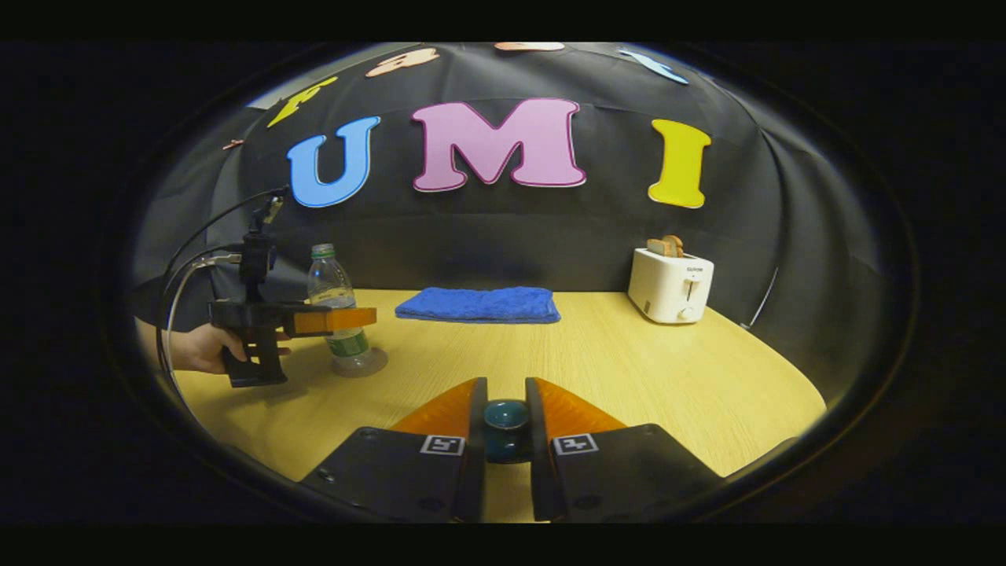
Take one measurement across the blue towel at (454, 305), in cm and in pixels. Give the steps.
Real span ≈ 37.3 cm
Edges: (399, 305), (554, 305)
Span in pixels = 554 − 399 = 155 px
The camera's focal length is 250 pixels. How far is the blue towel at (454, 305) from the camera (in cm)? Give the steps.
Distance = focal length × real span ÷ span in pixels = 250 × 37.3 ÷ 155 = 60.2 cm
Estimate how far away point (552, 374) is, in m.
0.335
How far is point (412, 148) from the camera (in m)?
0.505
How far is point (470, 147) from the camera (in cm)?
49.7
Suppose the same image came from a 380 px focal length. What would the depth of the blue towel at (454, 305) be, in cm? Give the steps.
Distance = focal length × real span ÷ span in pixels = 380 × 37.3 ÷ 155 = 91.4 cm
